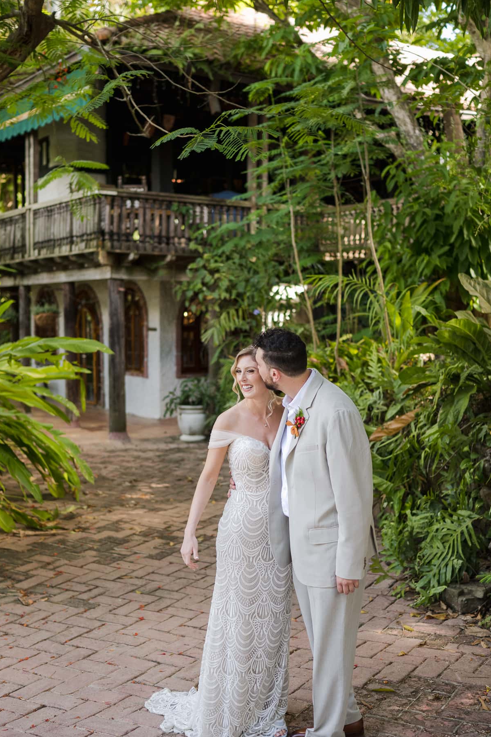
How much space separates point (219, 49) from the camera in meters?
12.3

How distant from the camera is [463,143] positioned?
822 cm

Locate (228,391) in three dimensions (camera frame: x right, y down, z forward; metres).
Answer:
(-0.26, 0.37, 13.57)

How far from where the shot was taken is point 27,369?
8330mm

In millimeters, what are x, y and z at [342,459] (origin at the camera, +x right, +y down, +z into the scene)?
(389, 364, 3423)

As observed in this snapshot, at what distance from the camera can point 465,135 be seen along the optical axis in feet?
31.5

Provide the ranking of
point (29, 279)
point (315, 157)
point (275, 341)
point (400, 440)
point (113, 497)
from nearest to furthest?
point (275, 341) < point (400, 440) < point (113, 497) < point (315, 157) < point (29, 279)

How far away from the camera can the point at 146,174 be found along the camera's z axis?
17.1 m

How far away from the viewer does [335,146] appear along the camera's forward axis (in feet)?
28.7

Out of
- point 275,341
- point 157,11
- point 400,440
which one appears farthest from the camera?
point 157,11

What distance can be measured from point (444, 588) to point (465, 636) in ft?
1.37

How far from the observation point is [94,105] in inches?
189

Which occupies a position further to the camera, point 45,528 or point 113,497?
point 113,497

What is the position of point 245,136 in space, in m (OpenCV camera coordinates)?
(0.00, -1.17, 4.35)

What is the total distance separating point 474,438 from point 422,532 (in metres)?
0.76

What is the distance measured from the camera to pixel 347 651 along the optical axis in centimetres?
350

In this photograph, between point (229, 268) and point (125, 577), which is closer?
point (125, 577)

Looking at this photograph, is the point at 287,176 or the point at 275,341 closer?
the point at 275,341

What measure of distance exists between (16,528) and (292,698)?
428 centimetres

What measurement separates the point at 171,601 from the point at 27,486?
6.04 ft

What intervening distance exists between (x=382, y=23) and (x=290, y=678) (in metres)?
5.43

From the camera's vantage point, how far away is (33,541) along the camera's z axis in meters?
7.49

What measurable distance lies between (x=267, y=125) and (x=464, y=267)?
4.16 meters
